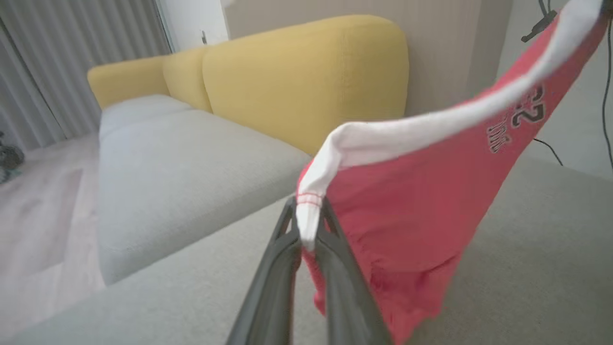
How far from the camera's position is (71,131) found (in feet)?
8.477

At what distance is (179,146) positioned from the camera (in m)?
0.773

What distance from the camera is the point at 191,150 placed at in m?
0.737

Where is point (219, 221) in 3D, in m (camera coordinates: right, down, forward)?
(-0.192, 0.084, 0.518)

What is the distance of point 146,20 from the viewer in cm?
265.2

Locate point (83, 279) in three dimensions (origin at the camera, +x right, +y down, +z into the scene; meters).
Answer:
(-0.801, 0.345, 0.801)

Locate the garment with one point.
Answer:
(406, 206)

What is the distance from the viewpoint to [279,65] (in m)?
0.734

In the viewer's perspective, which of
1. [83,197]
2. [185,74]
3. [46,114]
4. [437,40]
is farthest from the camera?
[46,114]

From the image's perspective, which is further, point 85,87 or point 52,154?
point 85,87

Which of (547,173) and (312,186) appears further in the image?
(547,173)

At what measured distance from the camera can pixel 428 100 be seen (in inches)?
28.41

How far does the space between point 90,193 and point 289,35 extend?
4.965ft

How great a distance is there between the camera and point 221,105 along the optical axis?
1278 mm

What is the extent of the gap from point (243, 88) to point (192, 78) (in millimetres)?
721

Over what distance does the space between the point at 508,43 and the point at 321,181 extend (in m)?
0.960

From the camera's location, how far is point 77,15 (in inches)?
89.77

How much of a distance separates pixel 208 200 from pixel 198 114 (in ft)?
2.941
